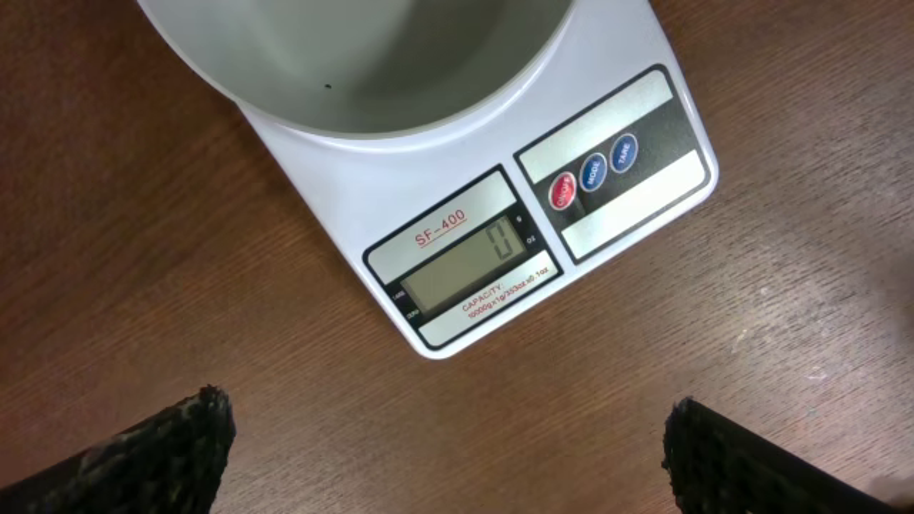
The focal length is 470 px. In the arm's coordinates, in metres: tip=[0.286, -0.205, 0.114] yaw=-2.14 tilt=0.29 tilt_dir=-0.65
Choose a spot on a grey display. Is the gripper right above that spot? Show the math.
Grey display: at (493, 247)
Where the gripper would land: (449, 295)
Offset right in the picture ≈ 0.018 m
Offset up in the picture ≈ 0.021 m
Picture right, in the arm's axes = (cos(yaw), sin(yaw)) = (cos(-2.14), sin(-2.14)) = (-0.539, -0.842)
Picture up, in the arm's axes = (-sin(yaw), cos(yaw)) = (0.842, -0.539)
Move = offset right × picture right + offset up × picture up = 0.018 × (-0.539, -0.842) + 0.021 × (0.842, -0.539) = (0.008, -0.026) m
Target = tip + move = (0.286, -0.205) + (0.008, -0.026) = (0.294, -0.231) m
Distance to move = √(0.008² + (-0.026)²) = 0.027 m
Lined up (within 0.02 m)? 0.027 ≥ 0.02, so no
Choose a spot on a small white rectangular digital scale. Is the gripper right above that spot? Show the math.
Small white rectangular digital scale: at (471, 216)
Where the gripper would land: (449, 295)
Offset right in the picture ≈ 0.009 m
Offset up in the picture ≈ 0.034 m
Picture right, in the arm's axes = (cos(yaw), sin(yaw)) = (cos(-2.14), sin(-2.14)) = (-0.539, -0.842)
Picture up, in the arm's axes = (-sin(yaw), cos(yaw)) = (0.842, -0.539)
Move = offset right × picture right + offset up × picture up = 0.009 × (-0.539, -0.842) + 0.034 × (0.842, -0.539) = (0.024, -0.026) m
Target = tip + move = (0.286, -0.205) + (0.024, -0.026) = (0.310, -0.231) m
Distance to move = √(0.024² + (-0.026)²) = 0.035 m
Lined up (within 0.02 m)? 0.035 ≥ 0.02, so no
